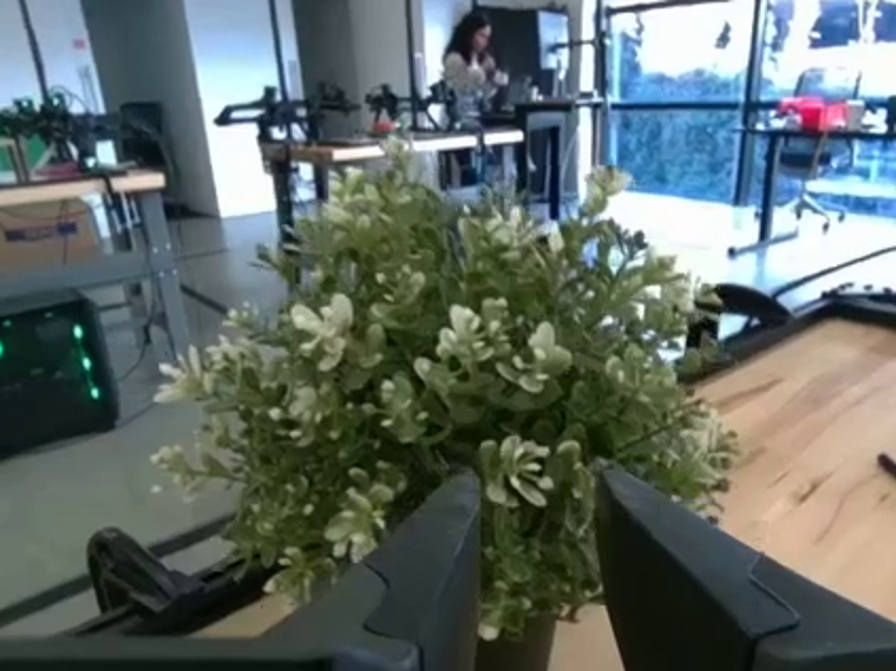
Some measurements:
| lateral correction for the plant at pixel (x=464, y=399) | left |
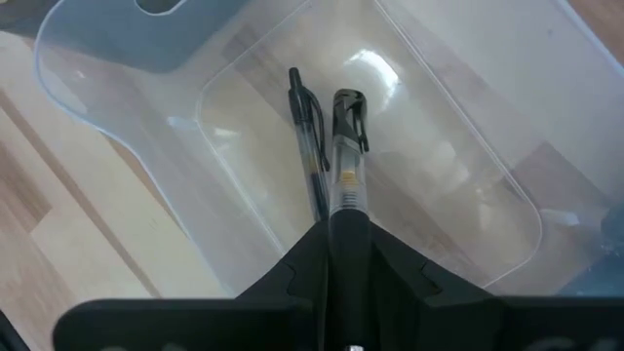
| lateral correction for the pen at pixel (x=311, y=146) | left |
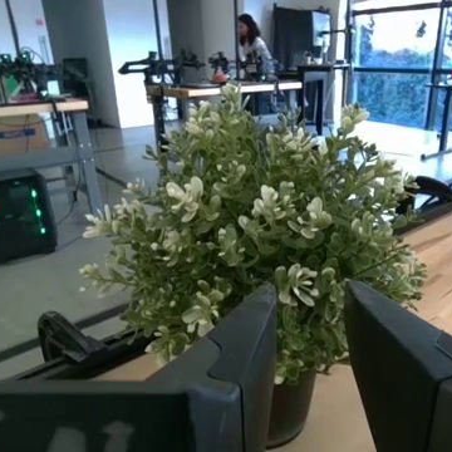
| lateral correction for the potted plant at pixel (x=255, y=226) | left |
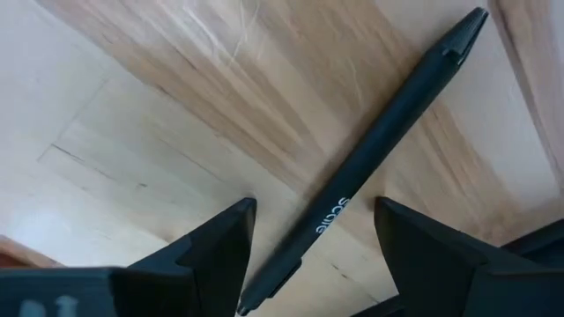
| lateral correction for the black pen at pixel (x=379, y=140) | right |
